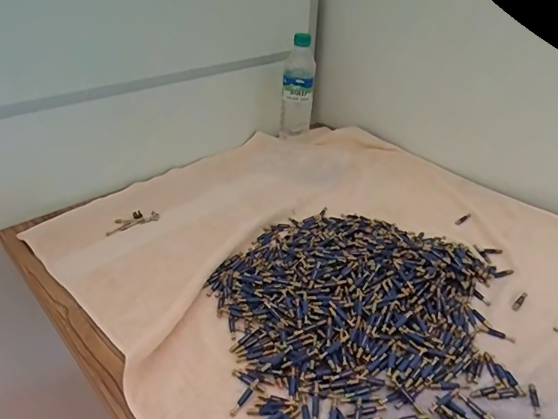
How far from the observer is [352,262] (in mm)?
568

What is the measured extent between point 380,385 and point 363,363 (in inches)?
1.07

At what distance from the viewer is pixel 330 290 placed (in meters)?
0.529

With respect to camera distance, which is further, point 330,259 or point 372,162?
point 372,162

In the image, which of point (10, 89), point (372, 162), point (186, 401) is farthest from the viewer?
point (372, 162)

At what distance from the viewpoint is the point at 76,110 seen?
2.087ft

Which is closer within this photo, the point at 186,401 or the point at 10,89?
the point at 186,401

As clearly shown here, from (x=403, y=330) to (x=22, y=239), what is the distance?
532mm

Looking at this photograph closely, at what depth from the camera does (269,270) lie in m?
0.571

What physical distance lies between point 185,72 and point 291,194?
27.2 cm

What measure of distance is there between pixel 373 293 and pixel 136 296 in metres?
0.289

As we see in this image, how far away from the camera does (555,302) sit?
0.546 metres

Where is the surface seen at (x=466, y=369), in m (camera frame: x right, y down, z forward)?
(0.197, 0.167, 0.455)

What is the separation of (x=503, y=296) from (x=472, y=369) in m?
0.139

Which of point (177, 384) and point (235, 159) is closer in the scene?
point (177, 384)

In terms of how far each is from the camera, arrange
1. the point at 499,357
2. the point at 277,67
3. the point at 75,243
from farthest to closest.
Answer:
the point at 277,67 → the point at 75,243 → the point at 499,357

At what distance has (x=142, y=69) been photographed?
25.55 inches

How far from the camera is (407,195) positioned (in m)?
0.753

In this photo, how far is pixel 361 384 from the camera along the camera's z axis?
436 millimetres

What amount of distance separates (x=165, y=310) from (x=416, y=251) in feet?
1.087

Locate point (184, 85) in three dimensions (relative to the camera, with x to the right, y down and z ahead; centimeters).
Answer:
(-15.9, -21.0, 73.7)

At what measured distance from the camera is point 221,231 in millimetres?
640

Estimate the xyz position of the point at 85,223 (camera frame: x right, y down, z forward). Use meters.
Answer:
(-0.293, 0.021, 0.658)
